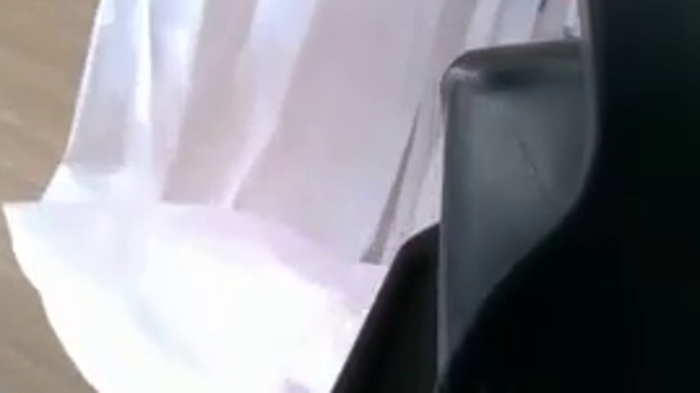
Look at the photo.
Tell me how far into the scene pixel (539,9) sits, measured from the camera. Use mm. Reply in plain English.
About 308 mm from the camera.
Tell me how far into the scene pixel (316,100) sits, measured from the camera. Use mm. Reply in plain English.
About 324 mm from the camera.
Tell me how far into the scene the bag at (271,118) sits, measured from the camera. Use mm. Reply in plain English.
About 321 mm from the camera.
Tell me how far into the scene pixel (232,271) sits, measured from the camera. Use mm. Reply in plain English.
About 261 mm from the camera.
